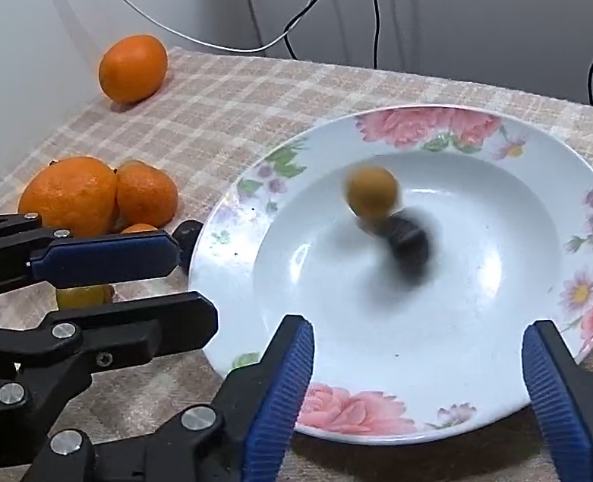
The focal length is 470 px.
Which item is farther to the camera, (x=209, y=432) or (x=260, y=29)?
(x=260, y=29)

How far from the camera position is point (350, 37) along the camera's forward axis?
547mm

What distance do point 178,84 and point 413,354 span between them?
375 millimetres

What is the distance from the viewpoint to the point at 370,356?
180 millimetres

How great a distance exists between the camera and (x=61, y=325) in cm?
12.0

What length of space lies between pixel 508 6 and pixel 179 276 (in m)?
0.390

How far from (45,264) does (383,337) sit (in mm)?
136

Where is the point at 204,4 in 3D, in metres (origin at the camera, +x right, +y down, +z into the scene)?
(-0.138, -0.307, 0.565)

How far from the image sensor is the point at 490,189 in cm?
21.0

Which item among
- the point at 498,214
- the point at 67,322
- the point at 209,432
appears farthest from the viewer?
the point at 498,214

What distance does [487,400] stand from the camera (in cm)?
12.8

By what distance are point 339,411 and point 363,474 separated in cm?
2.9

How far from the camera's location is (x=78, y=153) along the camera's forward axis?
15.87 inches

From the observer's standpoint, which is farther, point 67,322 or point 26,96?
point 26,96

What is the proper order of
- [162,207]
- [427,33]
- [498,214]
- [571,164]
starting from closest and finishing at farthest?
[571,164]
[498,214]
[162,207]
[427,33]

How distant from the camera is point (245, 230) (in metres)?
0.223

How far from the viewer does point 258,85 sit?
14.99 inches

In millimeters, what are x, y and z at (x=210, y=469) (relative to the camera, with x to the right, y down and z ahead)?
(-17, 40, 76)

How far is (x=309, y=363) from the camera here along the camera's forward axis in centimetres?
12.0

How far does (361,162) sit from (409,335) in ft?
0.334

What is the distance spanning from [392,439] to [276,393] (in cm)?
5.0

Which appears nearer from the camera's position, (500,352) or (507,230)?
(500,352)

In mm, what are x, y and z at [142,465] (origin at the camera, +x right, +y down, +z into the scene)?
(-31, 41, 76)
